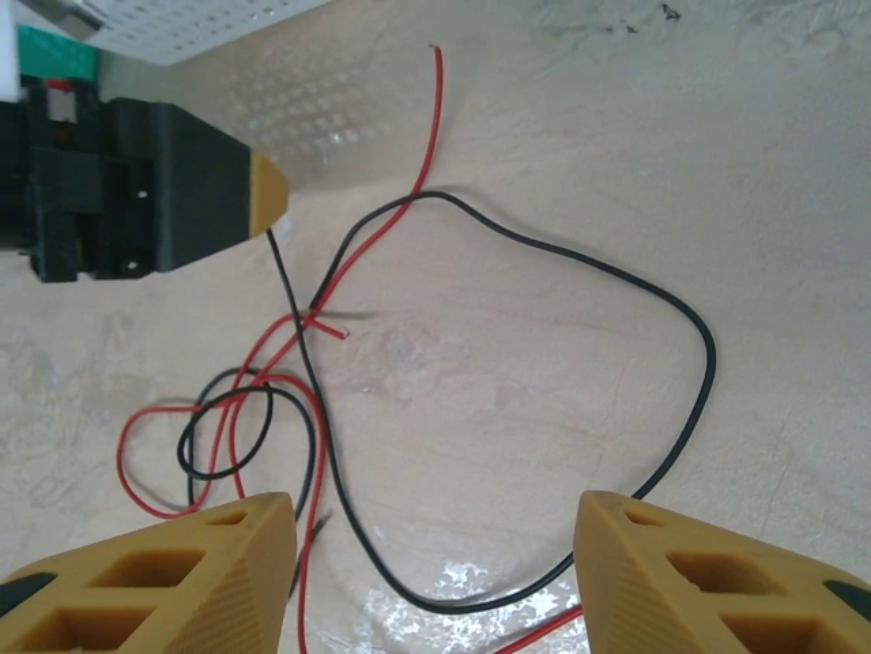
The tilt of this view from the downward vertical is 26°.
